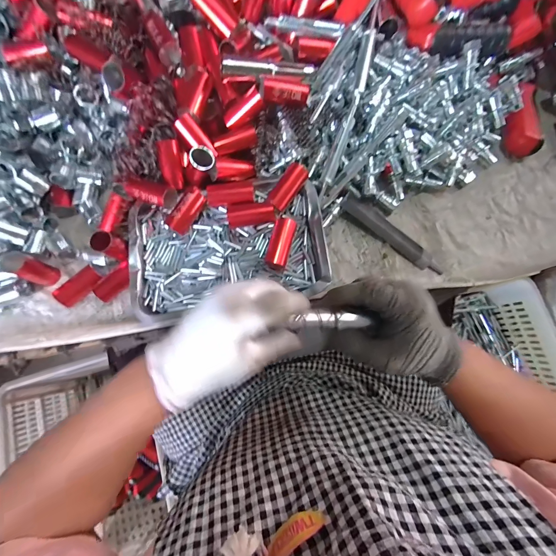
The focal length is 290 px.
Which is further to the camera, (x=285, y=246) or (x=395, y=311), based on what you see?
(x=285, y=246)

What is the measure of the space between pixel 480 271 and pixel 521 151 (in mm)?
197

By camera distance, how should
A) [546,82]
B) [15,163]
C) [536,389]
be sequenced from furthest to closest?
[546,82] > [15,163] > [536,389]

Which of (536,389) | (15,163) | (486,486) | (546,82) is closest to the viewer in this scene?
(486,486)

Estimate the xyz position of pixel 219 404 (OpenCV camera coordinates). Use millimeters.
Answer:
(-99, 215, 484)

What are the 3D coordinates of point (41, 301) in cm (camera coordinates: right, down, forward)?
(-33.0, 3.2, 39.8)

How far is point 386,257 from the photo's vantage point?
15.49 inches

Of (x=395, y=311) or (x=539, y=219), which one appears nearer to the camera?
(x=395, y=311)

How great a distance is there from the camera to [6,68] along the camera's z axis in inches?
13.89

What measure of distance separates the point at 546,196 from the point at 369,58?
31.9 cm

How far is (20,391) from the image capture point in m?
0.720

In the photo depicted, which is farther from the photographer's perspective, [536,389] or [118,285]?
[118,285]

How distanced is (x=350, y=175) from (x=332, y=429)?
0.307 meters

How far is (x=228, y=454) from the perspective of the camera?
0.264 metres

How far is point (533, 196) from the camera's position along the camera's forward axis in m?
0.411

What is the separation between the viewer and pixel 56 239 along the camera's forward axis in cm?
40.3

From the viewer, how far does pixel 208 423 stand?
47.0 centimetres

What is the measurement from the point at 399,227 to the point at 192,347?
1.071ft

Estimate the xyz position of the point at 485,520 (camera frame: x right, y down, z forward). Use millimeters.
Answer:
(128, 149, 175)

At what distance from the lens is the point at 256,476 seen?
0.750ft

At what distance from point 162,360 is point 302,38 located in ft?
1.446

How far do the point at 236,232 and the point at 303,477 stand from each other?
292mm

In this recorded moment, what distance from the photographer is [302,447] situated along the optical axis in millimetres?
244
